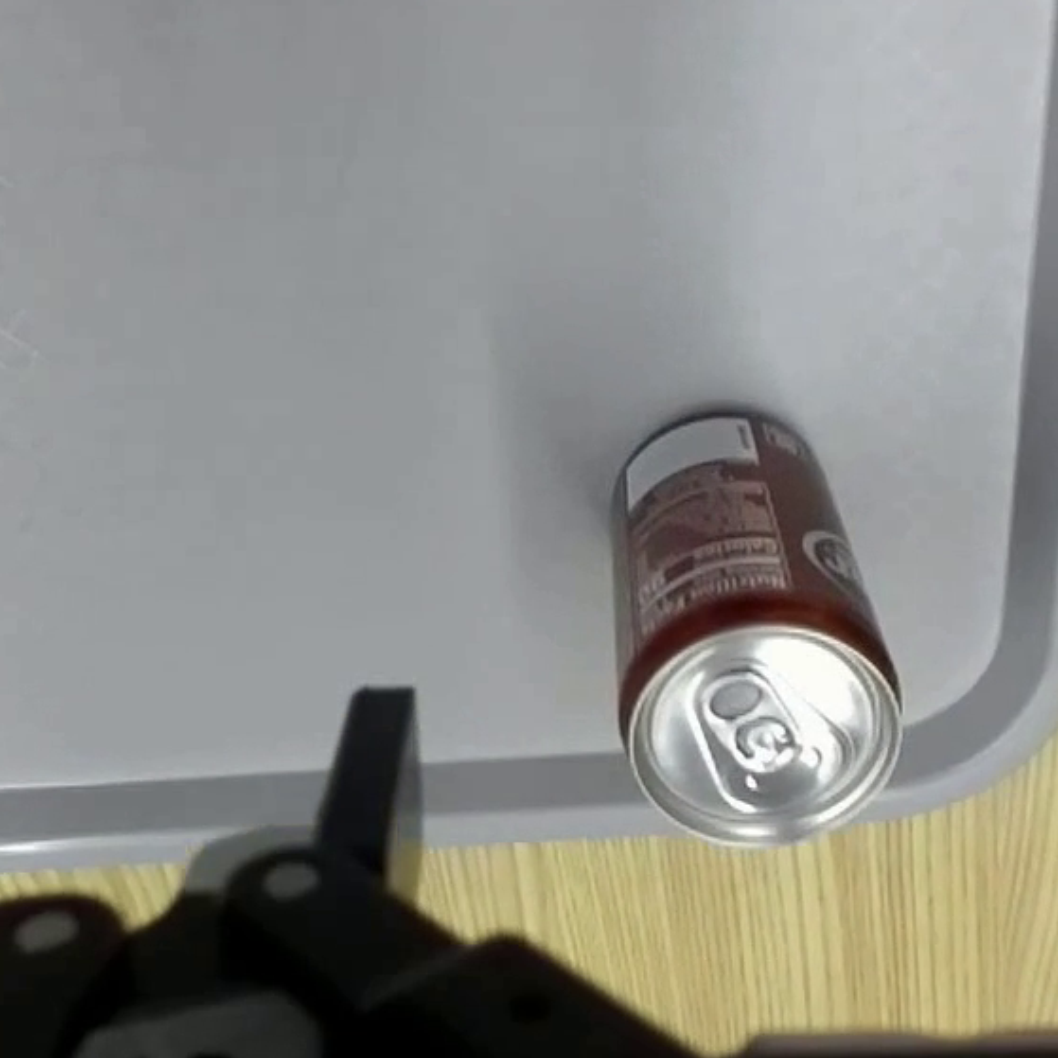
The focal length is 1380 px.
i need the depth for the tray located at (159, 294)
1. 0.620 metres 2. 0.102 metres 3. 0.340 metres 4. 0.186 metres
3
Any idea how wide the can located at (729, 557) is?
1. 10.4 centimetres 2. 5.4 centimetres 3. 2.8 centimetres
2
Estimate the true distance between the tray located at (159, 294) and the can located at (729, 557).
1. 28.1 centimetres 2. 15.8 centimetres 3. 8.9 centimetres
2
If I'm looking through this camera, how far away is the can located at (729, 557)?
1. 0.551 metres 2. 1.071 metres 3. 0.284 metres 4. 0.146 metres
3
